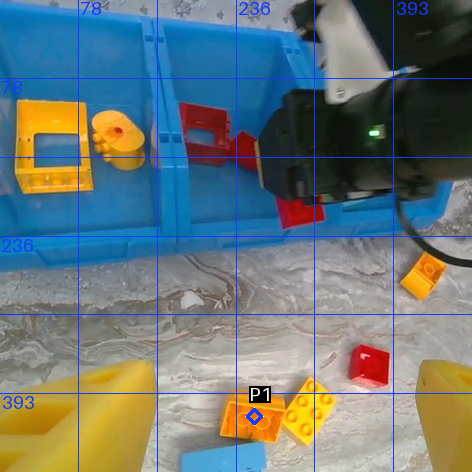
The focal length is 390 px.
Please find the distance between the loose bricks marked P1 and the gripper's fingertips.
Roughly 248 mm.
